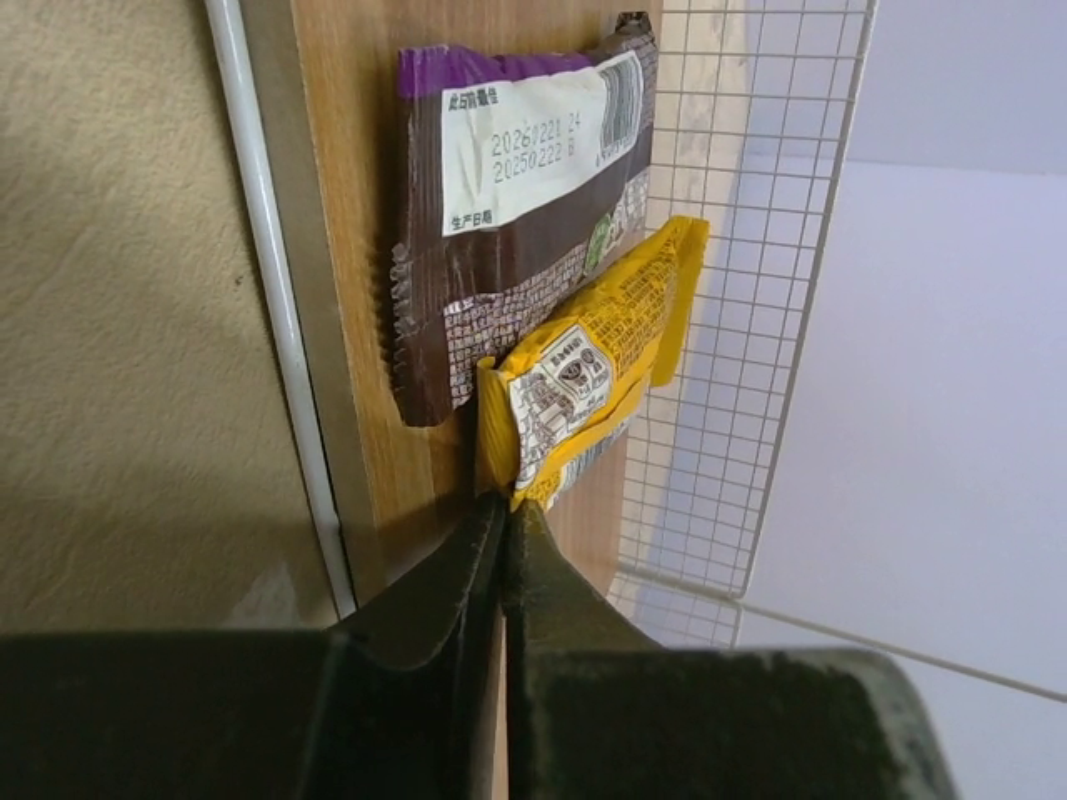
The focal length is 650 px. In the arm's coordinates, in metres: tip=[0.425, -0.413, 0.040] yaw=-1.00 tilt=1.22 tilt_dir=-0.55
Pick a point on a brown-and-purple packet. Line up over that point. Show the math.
Brown-and-purple packet: at (527, 145)
Where the gripper would land: (424, 492)
Gap right in the picture: about -0.001 m
Gap up in the picture: about 0.078 m
Picture right, in the arm's axes = (cos(yaw), sin(yaw)) = (cos(-1.00), sin(-1.00)) = (0.540, -0.841)
Picture up, in the arm's axes = (-sin(yaw), cos(yaw)) = (0.841, 0.540)
Move = gap right * picture right + gap up * picture up = -0.001 * (0.540, -0.841) + 0.078 * (0.841, 0.540) = (0.065, 0.043) m
Target = tip + move = (0.425, -0.413) + (0.065, 0.043) = (0.490, -0.370) m
Length of the move = sqrt(0.065^2 + 0.043^2) = 0.078 m
Lined up already (within 0.02 m)? 0.078 >= 0.02, so no
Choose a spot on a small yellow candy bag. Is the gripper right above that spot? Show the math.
Small yellow candy bag: at (561, 399)
Where the gripper would land: (424, 492)
Gap right in the picture: about 0.006 m
Gap up in the picture: about 0.027 m
Picture right, in the arm's axes = (cos(yaw), sin(yaw)) = (cos(-1.00), sin(-1.00)) = (0.540, -0.841)
Picture up, in the arm's axes = (-sin(yaw), cos(yaw)) = (0.841, 0.540)
Move = gap right * picture right + gap up * picture up = 0.006 * (0.540, -0.841) + 0.027 * (0.841, 0.540) = (0.026, 0.010) m
Target = tip + move = (0.425, -0.413) + (0.026, 0.010) = (0.451, -0.403) m
Length of the move = sqrt(0.026^2 + 0.010^2) = 0.028 m
Lined up (within 0.02 m)? 0.028 >= 0.02, so no
